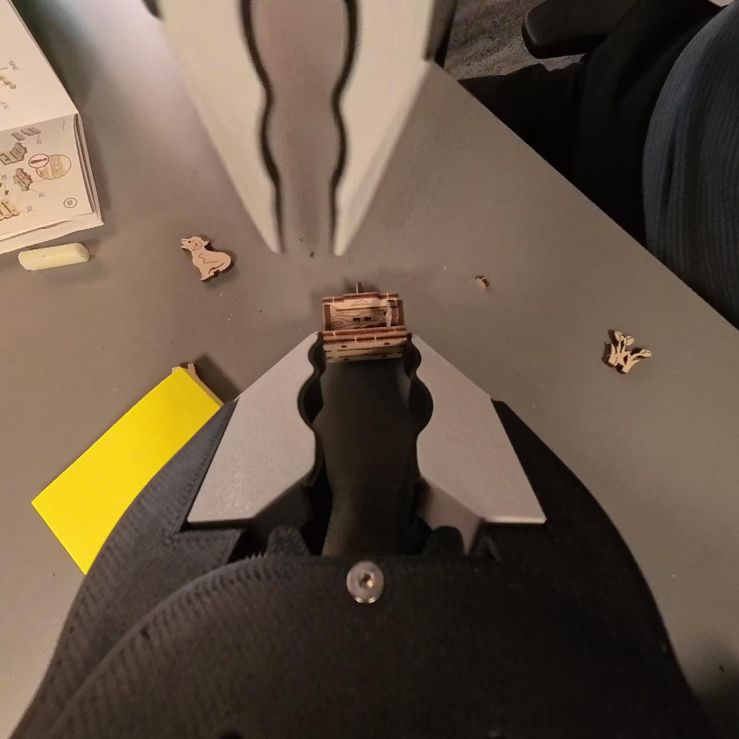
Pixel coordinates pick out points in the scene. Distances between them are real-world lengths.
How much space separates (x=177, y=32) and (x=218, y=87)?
1.2cm

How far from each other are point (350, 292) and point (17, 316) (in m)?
0.17

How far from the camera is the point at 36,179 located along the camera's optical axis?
0.556ft

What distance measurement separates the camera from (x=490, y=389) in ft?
0.50

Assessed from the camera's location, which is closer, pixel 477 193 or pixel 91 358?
pixel 91 358

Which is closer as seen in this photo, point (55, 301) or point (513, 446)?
point (513, 446)

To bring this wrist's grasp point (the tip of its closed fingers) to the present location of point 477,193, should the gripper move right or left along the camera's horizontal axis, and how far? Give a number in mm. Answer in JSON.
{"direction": "right", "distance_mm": 65}

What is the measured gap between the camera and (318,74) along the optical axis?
0.695 ft

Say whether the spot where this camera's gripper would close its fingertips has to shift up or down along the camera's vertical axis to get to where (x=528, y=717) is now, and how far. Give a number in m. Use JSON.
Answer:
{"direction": "down", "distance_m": 0.058}

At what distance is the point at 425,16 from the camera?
0.08 metres

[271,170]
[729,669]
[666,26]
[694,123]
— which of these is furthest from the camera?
[666,26]

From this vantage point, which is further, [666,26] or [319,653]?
[666,26]

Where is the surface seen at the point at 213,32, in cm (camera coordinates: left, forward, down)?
(3.9, 7.7, -8.4)

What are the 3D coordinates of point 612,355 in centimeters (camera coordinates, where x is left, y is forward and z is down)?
(-12.2, 15.5, -0.7)

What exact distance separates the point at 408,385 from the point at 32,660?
181 mm

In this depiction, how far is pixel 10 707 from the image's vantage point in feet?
0.37

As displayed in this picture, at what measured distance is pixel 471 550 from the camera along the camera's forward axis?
66mm

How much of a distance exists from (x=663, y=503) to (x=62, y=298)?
1.004 ft

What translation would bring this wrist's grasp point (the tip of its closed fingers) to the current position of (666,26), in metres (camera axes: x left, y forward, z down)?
(-0.256, 0.116, -0.281)

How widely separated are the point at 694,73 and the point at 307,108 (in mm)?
267

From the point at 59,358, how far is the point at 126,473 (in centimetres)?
7.3

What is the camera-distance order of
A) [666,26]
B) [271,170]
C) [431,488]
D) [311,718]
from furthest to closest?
[666,26]
[271,170]
[431,488]
[311,718]

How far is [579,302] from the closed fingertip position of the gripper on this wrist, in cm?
11.6

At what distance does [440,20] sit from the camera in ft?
0.27

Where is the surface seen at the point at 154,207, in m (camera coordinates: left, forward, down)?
(0.123, 0.177, -0.093)

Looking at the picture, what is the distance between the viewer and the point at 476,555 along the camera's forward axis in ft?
0.22

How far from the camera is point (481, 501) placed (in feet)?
0.22
